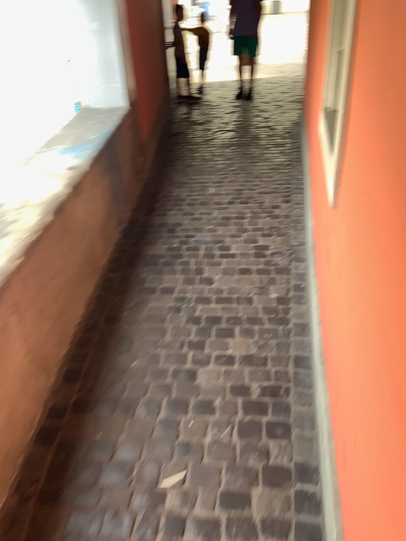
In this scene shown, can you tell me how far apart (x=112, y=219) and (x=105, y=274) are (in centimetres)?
45

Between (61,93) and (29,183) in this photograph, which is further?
(61,93)

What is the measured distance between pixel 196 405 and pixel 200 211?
187cm

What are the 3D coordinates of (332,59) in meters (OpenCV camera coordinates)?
(0.40, -0.63, 1.38)

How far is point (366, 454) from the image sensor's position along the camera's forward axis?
875mm

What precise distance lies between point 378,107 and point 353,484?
0.79 metres

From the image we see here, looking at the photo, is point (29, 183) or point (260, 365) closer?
point (260, 365)

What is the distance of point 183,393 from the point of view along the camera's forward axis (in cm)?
185

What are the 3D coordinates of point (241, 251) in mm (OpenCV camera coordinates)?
(246, -83, 2834)

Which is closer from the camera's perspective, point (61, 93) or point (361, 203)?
point (361, 203)

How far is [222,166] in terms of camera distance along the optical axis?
4.21m

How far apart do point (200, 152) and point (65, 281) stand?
9.45 ft

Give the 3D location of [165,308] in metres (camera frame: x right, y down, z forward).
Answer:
(-0.20, 0.23, 2.36)

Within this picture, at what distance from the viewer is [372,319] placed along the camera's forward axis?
84 cm

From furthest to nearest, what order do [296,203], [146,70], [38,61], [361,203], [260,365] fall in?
1. [146,70]
2. [38,61]
3. [296,203]
4. [260,365]
5. [361,203]

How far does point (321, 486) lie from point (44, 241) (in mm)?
1398

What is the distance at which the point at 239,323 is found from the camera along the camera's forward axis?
7.31ft

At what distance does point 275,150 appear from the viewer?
4551 mm

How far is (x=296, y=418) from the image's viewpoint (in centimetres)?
170

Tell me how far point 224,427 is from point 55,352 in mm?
788

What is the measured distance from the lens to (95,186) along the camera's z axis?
104 inches

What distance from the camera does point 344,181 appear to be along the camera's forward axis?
1.32m

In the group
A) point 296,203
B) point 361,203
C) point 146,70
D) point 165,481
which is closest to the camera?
point 361,203
